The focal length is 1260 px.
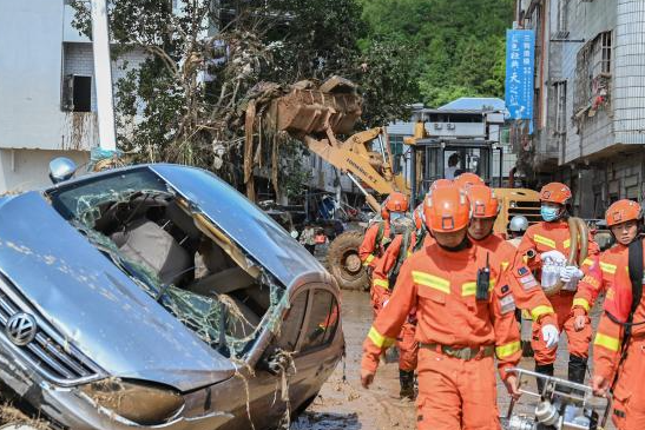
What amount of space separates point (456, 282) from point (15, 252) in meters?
2.20

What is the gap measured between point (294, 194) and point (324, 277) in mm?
24852

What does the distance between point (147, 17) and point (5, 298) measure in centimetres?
2311

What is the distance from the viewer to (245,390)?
648cm

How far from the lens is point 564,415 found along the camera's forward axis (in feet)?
20.0

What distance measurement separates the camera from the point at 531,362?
12724 mm

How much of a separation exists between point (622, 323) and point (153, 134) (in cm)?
2164

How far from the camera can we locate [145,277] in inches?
268

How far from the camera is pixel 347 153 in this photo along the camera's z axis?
23.0m

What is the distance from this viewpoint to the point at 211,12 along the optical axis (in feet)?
94.6

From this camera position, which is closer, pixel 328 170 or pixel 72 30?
pixel 72 30

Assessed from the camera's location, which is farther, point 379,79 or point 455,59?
point 455,59

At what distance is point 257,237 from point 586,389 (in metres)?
2.26

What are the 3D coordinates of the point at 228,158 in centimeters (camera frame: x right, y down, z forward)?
(-177, -106, 2378)

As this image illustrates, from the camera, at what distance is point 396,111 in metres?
29.7

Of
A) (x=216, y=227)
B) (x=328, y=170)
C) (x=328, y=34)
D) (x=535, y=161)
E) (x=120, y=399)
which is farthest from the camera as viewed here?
(x=328, y=170)

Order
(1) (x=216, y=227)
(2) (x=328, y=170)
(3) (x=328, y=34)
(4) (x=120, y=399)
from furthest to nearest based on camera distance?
1. (2) (x=328, y=170)
2. (3) (x=328, y=34)
3. (1) (x=216, y=227)
4. (4) (x=120, y=399)

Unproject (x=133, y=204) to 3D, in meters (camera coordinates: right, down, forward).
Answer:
(-1.15, -0.06, 7.72)

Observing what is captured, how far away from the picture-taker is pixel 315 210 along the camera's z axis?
42.7m

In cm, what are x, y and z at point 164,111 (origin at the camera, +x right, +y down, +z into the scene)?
(-339, -222, 2724)

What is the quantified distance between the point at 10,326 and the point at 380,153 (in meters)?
17.9

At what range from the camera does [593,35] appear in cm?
2995

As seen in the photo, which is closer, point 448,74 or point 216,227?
point 216,227
